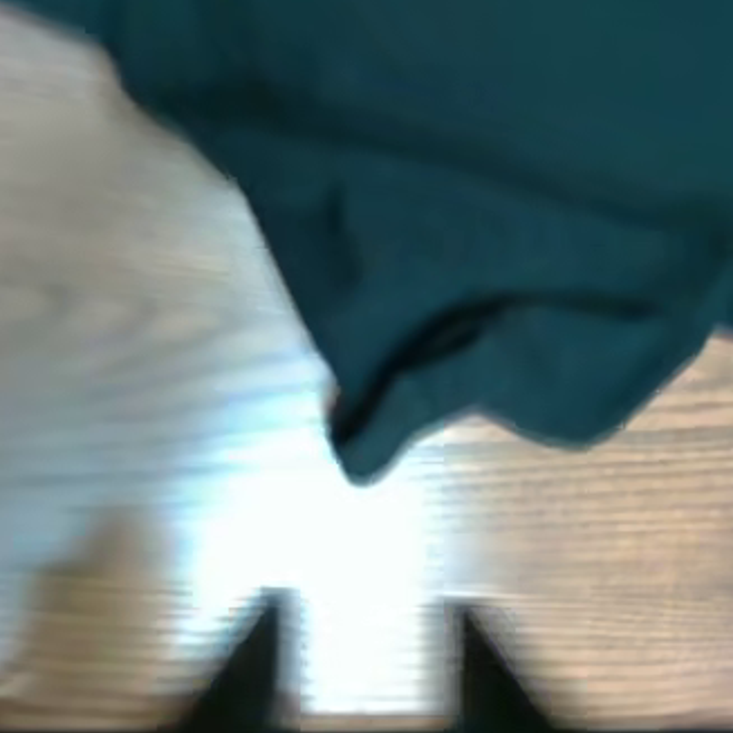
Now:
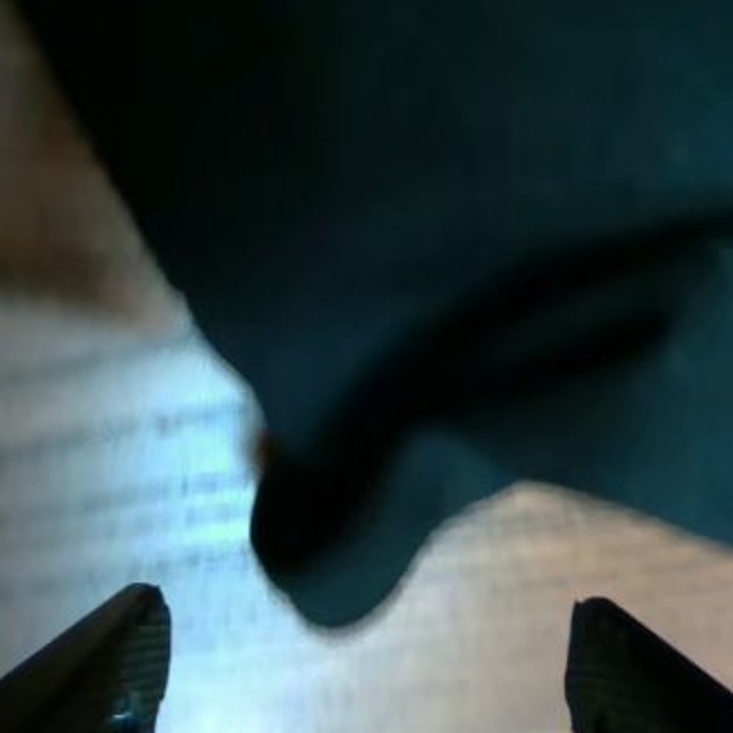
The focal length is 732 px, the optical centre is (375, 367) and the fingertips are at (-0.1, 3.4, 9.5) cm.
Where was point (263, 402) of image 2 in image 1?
[336, 375]
